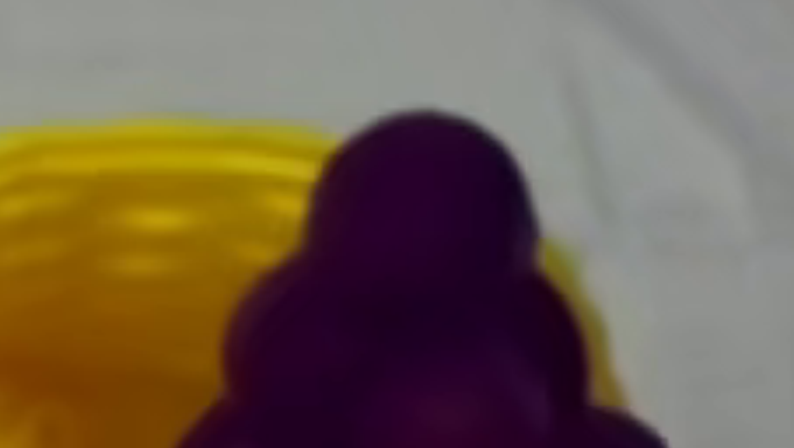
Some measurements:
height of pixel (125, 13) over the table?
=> 0 mm
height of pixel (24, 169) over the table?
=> 98 mm
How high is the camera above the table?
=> 310 mm
